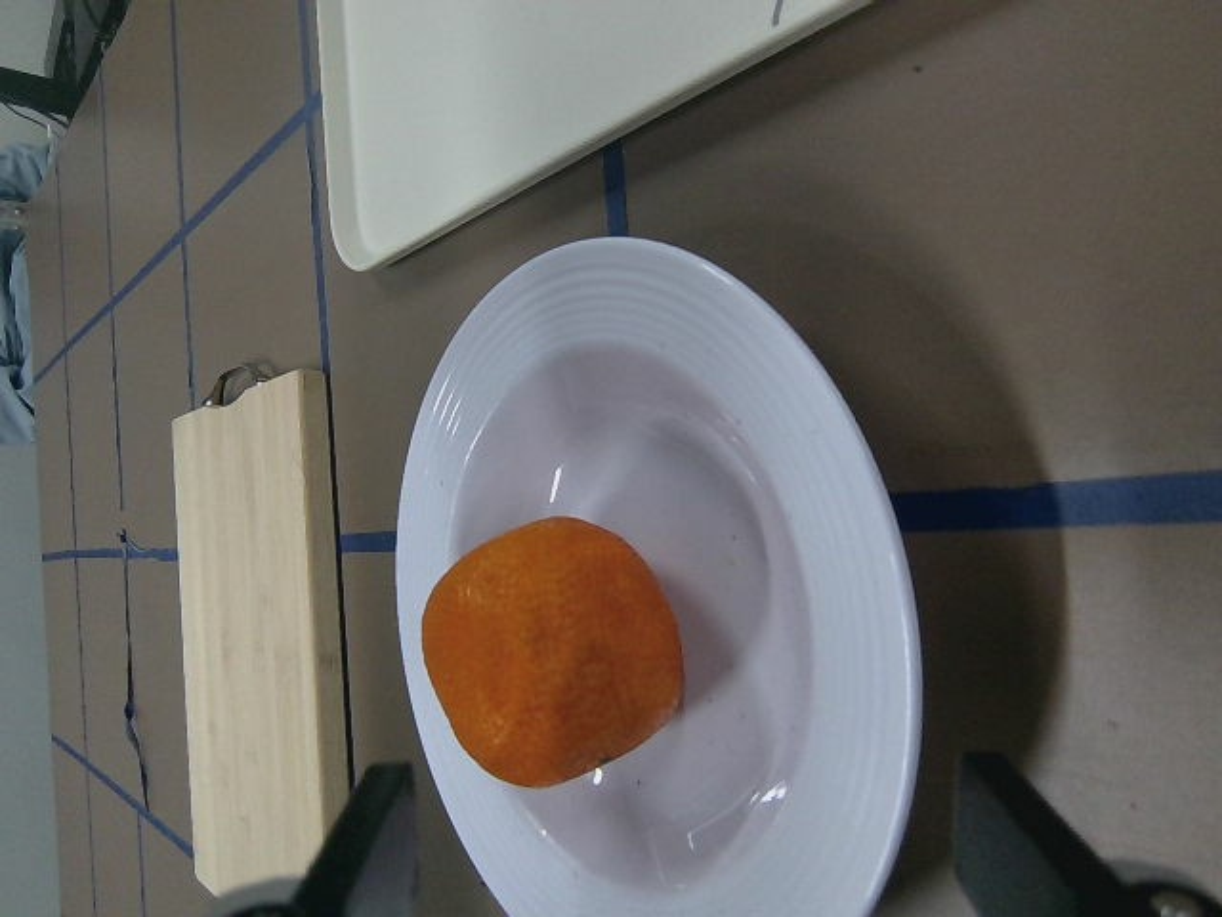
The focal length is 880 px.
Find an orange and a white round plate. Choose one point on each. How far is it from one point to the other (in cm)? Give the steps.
Orange: pixel (554, 658), depth ≈ 22.9 cm
White round plate: pixel (621, 390), depth ≈ 26.5 cm
Gap across the image ≈ 7.4 cm
Depth gap = 26.5 − 22.9 = 3.6 cm
Distance = √(gap across the image² + depth gap²) = √(7.4² + 3.6²) = 8.2 cm
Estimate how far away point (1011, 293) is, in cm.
19.5
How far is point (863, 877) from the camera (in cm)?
19.6
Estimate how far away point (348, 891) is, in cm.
10.9
